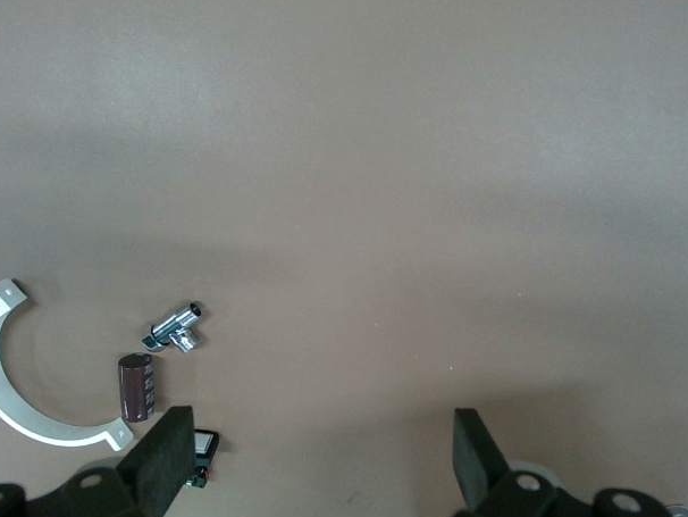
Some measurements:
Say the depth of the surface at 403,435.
The depth is 44.5 centimeters.
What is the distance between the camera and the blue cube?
I can't spot any blue cube.
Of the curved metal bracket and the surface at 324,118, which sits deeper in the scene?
The farther one is the curved metal bracket.
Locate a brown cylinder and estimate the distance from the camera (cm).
135,386, 42.1 centimeters
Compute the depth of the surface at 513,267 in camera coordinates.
Estimated at 39.5 centimeters.
